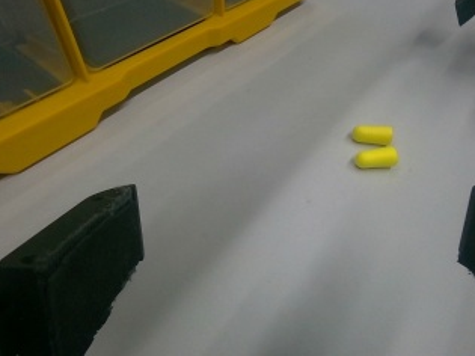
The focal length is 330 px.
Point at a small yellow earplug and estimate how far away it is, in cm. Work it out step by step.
Location: (379, 157)
Opposite edges: (356, 157), (397, 157)
Apparent size = 397 − 356 = 41 px
True size ≈ 2.5 cm
Depth = focal length × true size ÷ apparent size = 330 × 2.5 ÷ 41 = 20.1 cm
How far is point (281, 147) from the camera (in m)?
0.21
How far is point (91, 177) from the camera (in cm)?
18.2
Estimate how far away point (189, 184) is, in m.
0.18
